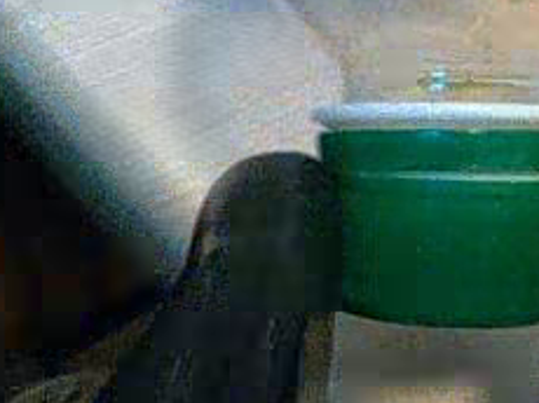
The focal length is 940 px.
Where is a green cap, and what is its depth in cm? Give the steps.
Pixel: (460, 219)
Edge pixels: (454, 132), (454, 326)
Apparent span = 326 - 132 = 194 px
Actual span: about 1.9 cm
Depth = focal length * actual span / apparent span = 940 * 1.9 / 194 = 9.2 cm
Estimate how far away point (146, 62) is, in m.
0.170
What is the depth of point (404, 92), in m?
0.101
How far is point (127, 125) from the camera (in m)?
0.159
